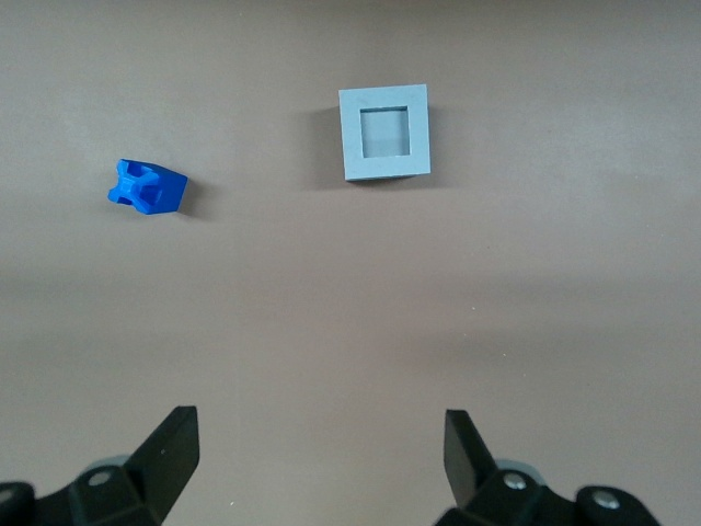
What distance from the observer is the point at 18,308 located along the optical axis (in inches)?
20.73

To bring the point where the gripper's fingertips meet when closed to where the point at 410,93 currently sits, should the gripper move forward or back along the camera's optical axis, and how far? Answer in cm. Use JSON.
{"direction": "forward", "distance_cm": 27.6}

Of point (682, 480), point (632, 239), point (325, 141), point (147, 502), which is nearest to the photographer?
point (147, 502)

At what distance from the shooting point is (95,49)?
19.00 inches

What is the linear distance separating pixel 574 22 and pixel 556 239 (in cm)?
26.1

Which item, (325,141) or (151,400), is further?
(151,400)

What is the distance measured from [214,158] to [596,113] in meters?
0.473

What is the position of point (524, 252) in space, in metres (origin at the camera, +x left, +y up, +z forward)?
(-0.218, 0.014, 0.544)

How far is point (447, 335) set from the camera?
557mm

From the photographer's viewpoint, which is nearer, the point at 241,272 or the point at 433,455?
the point at 241,272

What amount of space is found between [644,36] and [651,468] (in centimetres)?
58.3

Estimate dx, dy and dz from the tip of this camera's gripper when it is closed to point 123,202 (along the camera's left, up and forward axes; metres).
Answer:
(0.237, 0.119, 0.290)

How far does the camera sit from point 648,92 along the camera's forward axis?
517mm

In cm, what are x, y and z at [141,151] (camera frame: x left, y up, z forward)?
(25.6, 13.4, 50.3)

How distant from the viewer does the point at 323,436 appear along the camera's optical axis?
57.3cm

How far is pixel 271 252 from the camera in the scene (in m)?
0.530

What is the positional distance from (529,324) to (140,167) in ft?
1.666

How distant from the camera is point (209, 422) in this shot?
1.845 feet

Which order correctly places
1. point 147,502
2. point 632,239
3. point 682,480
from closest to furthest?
point 147,502, point 632,239, point 682,480

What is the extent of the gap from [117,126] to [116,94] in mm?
36

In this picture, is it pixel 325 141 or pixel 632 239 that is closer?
pixel 325 141

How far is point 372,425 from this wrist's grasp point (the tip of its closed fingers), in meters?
0.452

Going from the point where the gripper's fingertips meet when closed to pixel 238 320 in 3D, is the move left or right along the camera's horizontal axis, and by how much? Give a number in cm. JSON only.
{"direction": "left", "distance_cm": 14.1}

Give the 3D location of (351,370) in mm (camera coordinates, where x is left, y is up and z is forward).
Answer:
(6, -142, 559)

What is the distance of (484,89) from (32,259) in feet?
1.948

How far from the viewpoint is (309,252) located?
0.532 metres

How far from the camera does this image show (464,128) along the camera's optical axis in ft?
1.692
